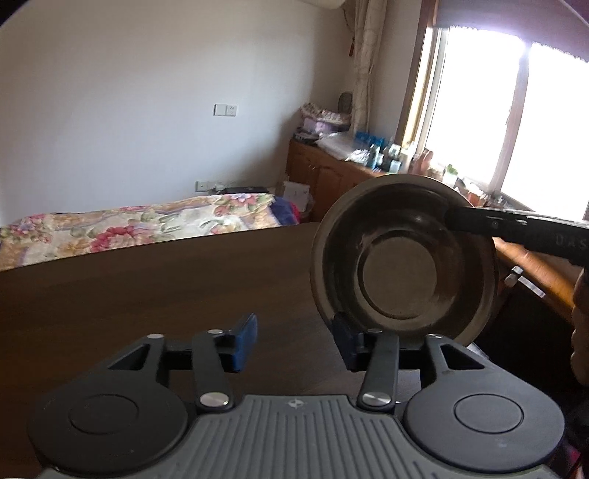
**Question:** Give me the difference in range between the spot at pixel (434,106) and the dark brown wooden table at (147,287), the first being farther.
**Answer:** about 1.19 m

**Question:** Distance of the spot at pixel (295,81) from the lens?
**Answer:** about 1.73 m

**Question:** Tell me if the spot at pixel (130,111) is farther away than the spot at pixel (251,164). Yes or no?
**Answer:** no

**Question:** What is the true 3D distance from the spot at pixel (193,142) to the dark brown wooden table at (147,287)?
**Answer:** about 1.70 m

